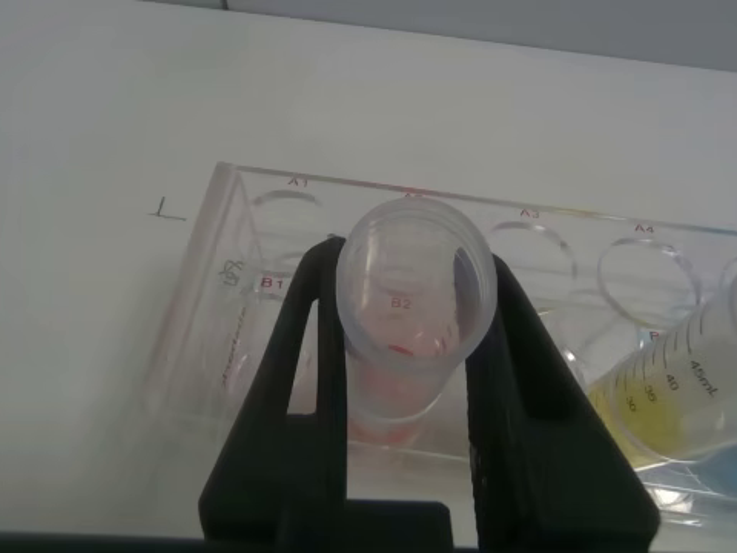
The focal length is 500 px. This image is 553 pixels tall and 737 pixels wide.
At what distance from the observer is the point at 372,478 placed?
0.593ft

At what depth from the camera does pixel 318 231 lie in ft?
0.75

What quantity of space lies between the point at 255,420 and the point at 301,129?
204 mm

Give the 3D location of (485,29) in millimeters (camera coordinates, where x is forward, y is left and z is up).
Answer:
(297, -69, 146)

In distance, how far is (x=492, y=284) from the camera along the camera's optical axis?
0.325 ft

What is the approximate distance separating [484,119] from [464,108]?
0.49 inches

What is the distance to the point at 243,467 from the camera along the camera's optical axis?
0.237 ft

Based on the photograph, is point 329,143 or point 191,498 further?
point 329,143

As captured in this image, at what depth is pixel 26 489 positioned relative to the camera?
0.17 m

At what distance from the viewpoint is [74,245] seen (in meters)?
0.22

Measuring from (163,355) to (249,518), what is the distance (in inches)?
5.83

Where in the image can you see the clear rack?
[234, 292]

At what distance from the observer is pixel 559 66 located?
0.962ft

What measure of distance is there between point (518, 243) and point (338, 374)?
0.16 meters

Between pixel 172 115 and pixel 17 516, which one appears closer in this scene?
pixel 17 516

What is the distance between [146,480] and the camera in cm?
17.7

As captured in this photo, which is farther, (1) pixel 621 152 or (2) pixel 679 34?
(2) pixel 679 34

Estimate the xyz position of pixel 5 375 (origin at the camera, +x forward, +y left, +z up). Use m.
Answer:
(0.191, 0.143, -0.039)
